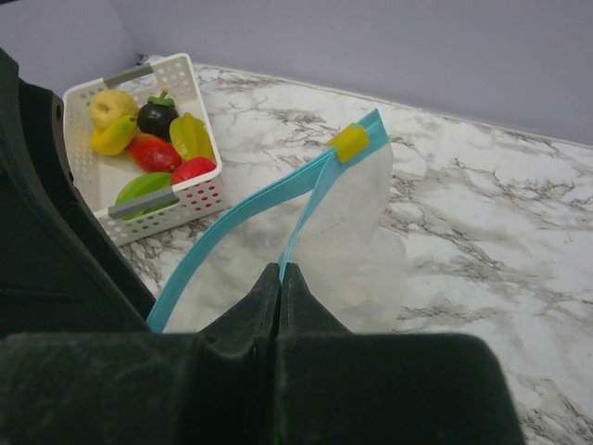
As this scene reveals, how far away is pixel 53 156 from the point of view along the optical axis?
0.160 m

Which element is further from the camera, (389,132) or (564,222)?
(389,132)

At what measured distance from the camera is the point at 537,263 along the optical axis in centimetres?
41.3

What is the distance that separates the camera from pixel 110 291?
13.8 cm

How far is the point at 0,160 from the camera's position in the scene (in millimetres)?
112

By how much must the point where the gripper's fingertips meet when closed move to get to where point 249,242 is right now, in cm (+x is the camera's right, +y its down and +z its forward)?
(-5.8, 0.4, 32.8)

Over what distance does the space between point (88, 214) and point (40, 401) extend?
0.161 m

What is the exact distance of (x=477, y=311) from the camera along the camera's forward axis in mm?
393

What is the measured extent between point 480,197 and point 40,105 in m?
0.470

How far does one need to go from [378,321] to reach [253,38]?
51.6 centimetres

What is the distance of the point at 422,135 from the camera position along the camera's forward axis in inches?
21.42

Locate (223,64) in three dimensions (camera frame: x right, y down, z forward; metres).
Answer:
(-0.148, -0.314, 0.711)

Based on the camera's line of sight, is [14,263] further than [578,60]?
No

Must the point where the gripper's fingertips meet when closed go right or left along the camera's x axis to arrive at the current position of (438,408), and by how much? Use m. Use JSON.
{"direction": "right", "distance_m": 0.018}

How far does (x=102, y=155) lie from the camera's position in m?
0.583

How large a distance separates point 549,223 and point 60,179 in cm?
49.7

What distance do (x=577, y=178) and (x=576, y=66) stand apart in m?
0.138

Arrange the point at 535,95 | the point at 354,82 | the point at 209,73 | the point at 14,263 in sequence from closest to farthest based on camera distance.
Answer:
the point at 14,263
the point at 535,95
the point at 354,82
the point at 209,73

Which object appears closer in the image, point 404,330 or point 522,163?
point 404,330

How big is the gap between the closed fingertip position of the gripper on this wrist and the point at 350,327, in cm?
27.0

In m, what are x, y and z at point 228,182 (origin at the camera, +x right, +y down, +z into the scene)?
(-0.105, -0.063, 0.540)

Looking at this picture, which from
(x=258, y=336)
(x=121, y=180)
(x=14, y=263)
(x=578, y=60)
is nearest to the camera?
(x=258, y=336)

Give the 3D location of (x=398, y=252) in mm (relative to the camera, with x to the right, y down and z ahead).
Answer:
(121, 34, 440)

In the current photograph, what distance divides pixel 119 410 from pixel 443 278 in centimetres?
42.9

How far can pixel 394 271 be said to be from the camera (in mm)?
427

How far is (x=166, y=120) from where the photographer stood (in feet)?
1.835

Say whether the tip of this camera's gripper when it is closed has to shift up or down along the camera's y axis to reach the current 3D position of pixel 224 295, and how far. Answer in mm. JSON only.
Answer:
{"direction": "down", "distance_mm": 66}
